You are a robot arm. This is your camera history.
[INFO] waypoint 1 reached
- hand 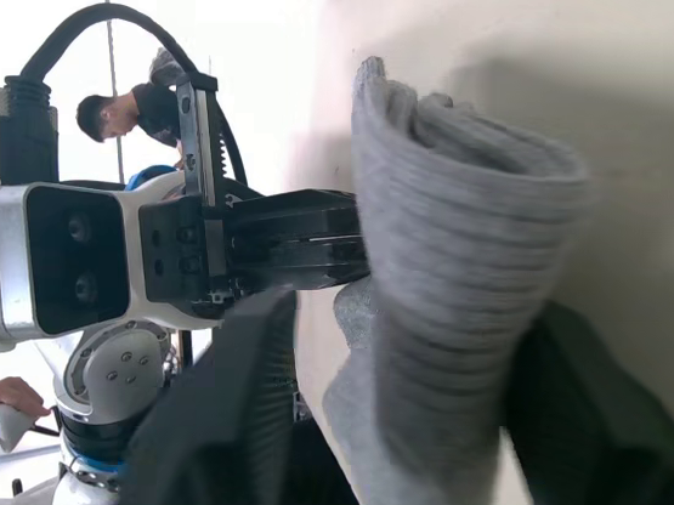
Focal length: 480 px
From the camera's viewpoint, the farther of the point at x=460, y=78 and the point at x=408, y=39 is the point at x=408, y=39.
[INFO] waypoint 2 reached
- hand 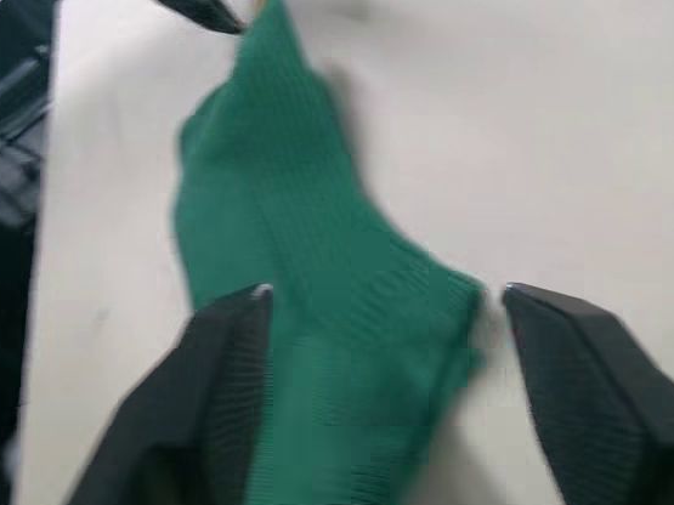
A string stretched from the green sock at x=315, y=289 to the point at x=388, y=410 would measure 5 centimetres.
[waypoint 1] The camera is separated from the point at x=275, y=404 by 7 centimetres.
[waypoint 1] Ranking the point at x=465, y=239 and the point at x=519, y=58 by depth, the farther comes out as the point at x=519, y=58.
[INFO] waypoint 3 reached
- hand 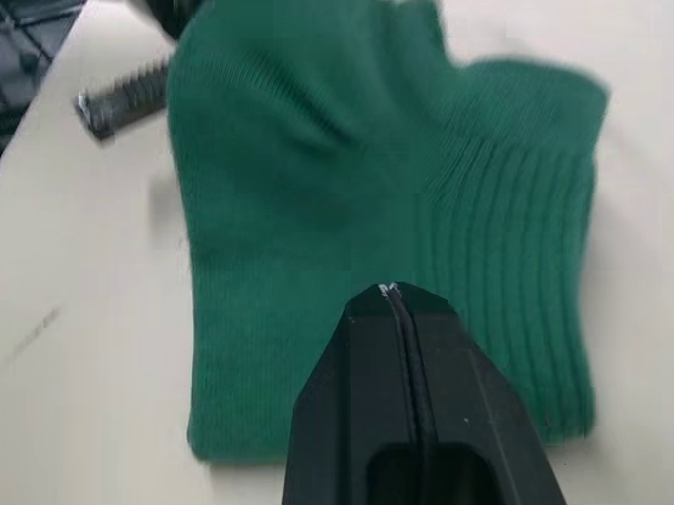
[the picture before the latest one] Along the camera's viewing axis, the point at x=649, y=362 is 7 centimetres out.
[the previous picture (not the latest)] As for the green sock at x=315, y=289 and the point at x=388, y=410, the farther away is the green sock at x=315, y=289.
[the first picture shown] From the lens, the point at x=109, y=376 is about 29 centimetres away.
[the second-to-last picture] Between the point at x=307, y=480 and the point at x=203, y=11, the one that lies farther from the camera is the point at x=203, y=11.
